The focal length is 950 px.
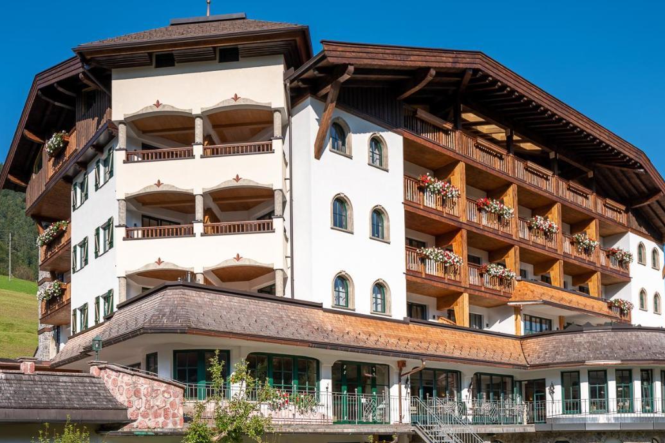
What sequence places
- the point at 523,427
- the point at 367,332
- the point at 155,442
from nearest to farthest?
the point at 155,442, the point at 367,332, the point at 523,427

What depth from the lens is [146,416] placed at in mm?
24992

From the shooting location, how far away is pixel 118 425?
954 inches

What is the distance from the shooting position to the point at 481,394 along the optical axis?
3991 centimetres

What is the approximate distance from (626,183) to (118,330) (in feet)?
110

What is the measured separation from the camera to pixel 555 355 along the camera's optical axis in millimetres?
40168

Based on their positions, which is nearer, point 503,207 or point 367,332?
point 367,332

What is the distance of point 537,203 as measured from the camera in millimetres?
47137

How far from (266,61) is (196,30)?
313 cm

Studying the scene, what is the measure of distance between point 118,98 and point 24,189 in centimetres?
1961

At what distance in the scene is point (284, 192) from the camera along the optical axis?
34.0m

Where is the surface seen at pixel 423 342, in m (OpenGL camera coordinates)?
(3.39, -4.53, -35.37)

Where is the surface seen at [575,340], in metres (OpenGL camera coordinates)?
(10.32, -5.05, -40.41)

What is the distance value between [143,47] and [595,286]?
27.9 meters

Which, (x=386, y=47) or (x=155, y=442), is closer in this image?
(x=155, y=442)

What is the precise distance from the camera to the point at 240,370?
26617 millimetres

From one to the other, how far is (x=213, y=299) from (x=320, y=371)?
571 cm

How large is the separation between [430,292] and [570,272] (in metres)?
13.2

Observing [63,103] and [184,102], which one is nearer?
[184,102]

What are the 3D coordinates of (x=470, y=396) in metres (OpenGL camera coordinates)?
(5.69, -7.22, -39.12)

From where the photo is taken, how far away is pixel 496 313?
144 ft

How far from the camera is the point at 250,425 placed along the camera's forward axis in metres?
25.1

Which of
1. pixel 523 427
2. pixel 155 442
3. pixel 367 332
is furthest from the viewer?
pixel 523 427
